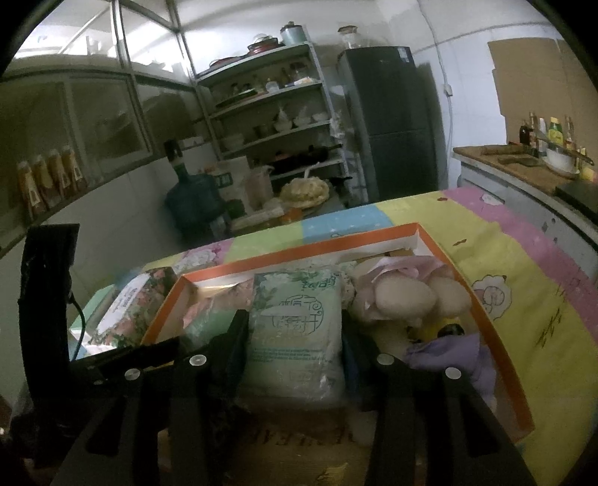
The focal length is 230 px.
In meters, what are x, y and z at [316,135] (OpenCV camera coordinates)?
(0.200, -1.067, 1.865)

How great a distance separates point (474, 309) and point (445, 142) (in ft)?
6.806

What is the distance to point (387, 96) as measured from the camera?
4.279 feet

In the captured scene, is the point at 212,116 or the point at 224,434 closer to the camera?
the point at 224,434

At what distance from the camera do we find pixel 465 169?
77.2cm

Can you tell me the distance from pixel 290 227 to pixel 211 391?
0.335 meters

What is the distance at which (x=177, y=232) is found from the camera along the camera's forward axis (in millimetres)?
1005

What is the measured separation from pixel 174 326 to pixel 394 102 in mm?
1872

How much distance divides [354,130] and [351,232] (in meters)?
1.861

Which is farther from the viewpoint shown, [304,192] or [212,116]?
[212,116]

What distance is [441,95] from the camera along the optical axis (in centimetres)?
123.0

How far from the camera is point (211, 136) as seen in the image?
162.6cm

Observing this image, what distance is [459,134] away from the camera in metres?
1.256

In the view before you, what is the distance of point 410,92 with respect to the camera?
4.171 ft

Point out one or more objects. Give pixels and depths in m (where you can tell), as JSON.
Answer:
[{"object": "plush toy", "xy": [407, 295], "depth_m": 0.104}, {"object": "pale green tissue pack", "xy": [297, 318], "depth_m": 0.105}, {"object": "purple cloth", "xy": [445, 359]}]

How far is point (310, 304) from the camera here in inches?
4.29

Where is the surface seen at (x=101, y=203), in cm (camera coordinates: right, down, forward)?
(-65.0, -17.3, 55.8)

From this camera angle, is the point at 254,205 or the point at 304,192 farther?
the point at 254,205
